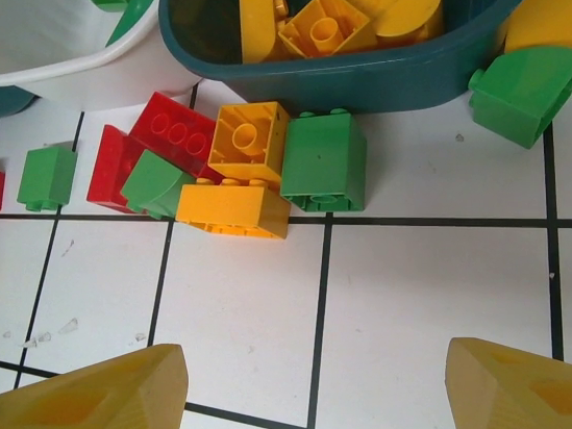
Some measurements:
As pictured, is the white tub near (40,34) to the right or the left of the gripper fingers?
=> left
To end up at the white tub near (40,34), should the green brick near (324,147) be nudged left or right?
=> left
To be placed on the white tub near (40,34), does the green brick near (324,147) have to go down or up in the frame?
=> up
The white tub near (40,34) stays put; to reach it, must the green brick near (324,147) move farther from the camera or closer to it?
=> farther
